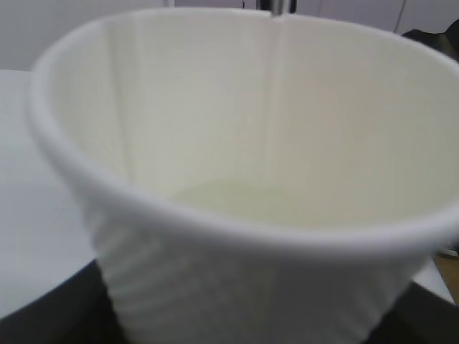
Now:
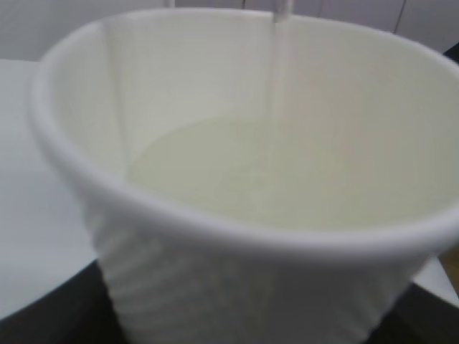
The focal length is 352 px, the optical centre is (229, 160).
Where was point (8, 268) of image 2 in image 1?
[11, 277]
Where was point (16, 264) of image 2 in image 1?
[19, 274]
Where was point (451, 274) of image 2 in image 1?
[449, 280]
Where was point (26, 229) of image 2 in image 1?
[28, 238]
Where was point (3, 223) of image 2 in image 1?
[5, 233]
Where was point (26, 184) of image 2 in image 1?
[28, 193]
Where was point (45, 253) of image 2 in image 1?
[47, 262]
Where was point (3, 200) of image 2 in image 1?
[5, 209]
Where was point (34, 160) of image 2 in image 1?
[35, 170]
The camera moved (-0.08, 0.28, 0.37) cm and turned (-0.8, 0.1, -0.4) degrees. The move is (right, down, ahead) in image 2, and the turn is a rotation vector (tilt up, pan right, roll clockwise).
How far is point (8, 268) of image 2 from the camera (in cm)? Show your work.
Same point in image 1: (11, 277)
Lens distortion: small
Corrected for the turn = (11, 277) rotated by (0.8, -0.1, 0.4) degrees = (10, 270)
Parallax in x = 10 - 8 = 2 px, too small to triangulate
Depth by eye ≈ 24.6 cm
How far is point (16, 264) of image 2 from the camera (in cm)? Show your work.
Same point in image 1: (19, 274)
Lens distortion: small
Corrected for the turn = (19, 274) rotated by (0.8, -0.1, 0.4) degrees = (18, 267)
Parallax in y = 267 - 264 = 3 px, too small to triangulate
Depth by eye ≈ 24.9 cm
